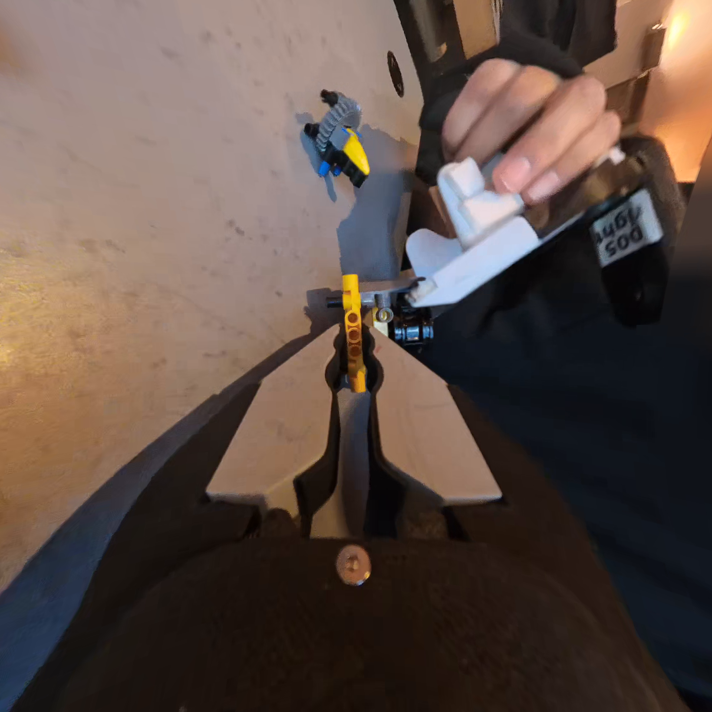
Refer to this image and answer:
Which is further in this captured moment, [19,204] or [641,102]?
[641,102]

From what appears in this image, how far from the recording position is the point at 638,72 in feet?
12.300

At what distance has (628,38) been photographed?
3539 mm

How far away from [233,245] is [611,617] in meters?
0.141

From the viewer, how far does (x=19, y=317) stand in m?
0.068

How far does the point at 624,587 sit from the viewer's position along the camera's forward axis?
0.196 metres

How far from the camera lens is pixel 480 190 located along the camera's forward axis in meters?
0.148

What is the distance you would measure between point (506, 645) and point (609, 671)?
13mm

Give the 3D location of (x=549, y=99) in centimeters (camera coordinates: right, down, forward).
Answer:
(9.7, -12.9, 15.0)

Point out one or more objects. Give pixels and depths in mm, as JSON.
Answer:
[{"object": "yellow holed beam", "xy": [353, 339], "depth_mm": 138}, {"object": "black wheel", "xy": [413, 332], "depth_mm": 155}, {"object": "pale table", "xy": [154, 231], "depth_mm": 93}]

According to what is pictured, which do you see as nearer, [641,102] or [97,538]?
[97,538]

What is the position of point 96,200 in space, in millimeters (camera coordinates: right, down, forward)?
(-71, -42, 81)

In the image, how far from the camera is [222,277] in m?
0.112

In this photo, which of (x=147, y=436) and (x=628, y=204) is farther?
(x=628, y=204)

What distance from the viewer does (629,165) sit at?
0.146 metres

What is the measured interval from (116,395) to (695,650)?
13.32 inches

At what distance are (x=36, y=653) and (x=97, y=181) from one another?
115mm

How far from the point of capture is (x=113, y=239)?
0.276ft
